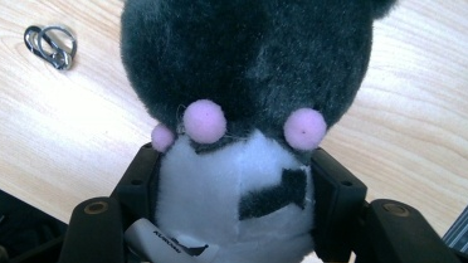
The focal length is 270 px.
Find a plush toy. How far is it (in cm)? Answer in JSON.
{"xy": [245, 68], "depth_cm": 6.4}
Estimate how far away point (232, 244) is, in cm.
7.2
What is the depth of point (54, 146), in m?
0.263
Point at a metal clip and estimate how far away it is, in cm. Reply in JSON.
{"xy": [61, 57], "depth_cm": 24.5}
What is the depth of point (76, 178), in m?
0.267
